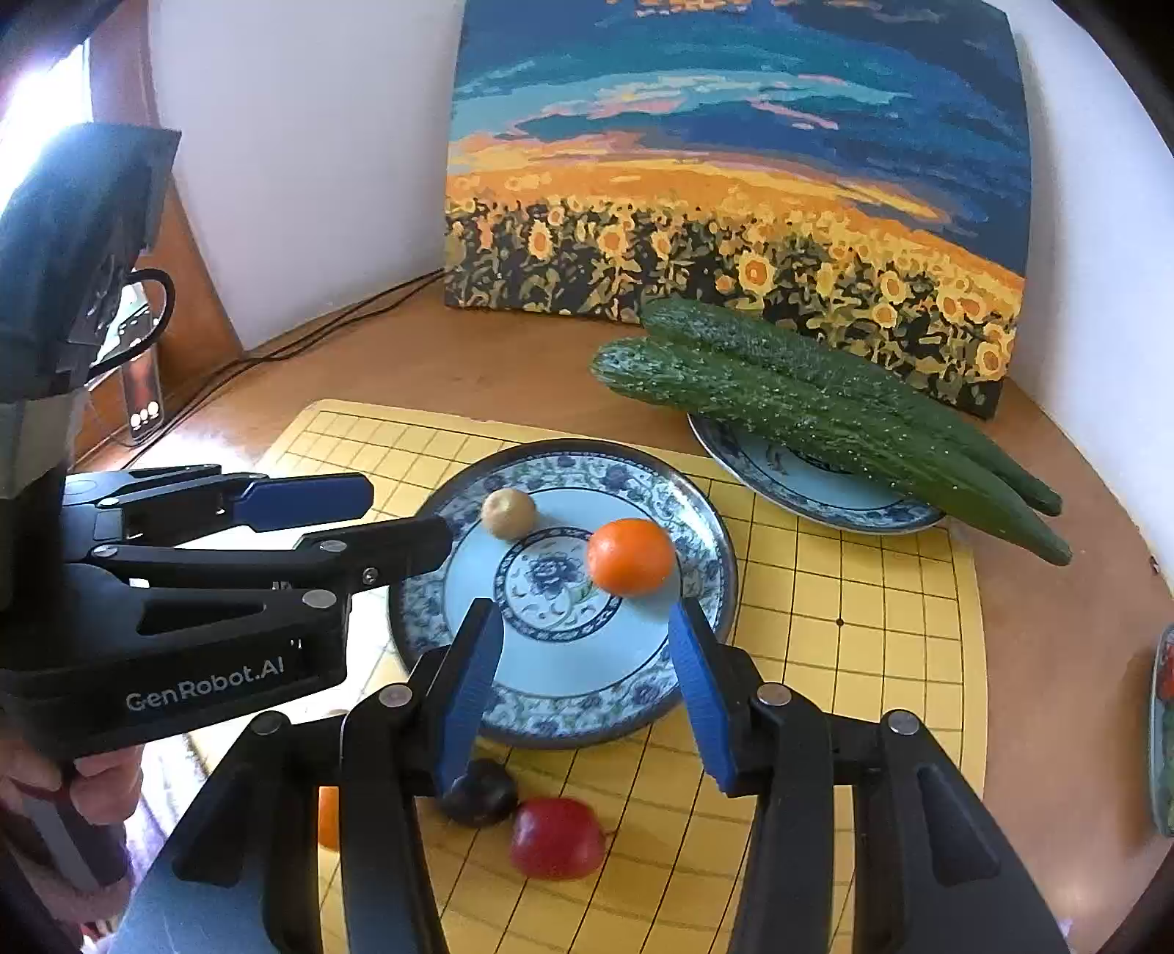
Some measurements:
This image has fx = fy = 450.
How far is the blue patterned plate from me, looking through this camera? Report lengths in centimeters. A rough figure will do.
16 cm
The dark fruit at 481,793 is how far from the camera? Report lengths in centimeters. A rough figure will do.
12 cm
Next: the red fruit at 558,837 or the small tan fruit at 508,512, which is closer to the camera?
the red fruit
